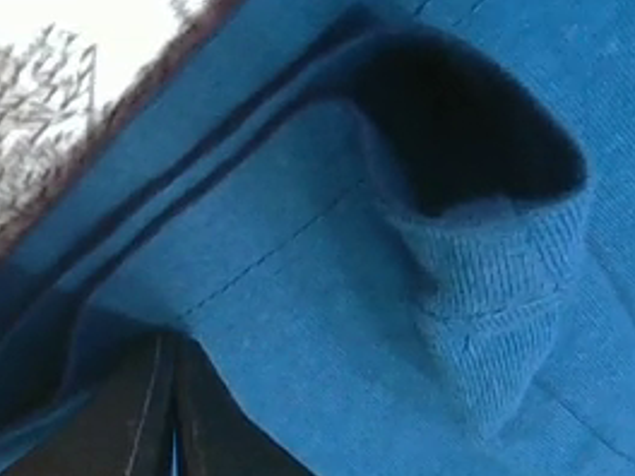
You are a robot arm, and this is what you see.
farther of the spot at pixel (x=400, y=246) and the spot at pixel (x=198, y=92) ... spot at pixel (x=400, y=246)
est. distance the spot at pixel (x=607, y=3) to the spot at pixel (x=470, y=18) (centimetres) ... 2
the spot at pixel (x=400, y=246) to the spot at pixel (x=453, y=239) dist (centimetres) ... 2
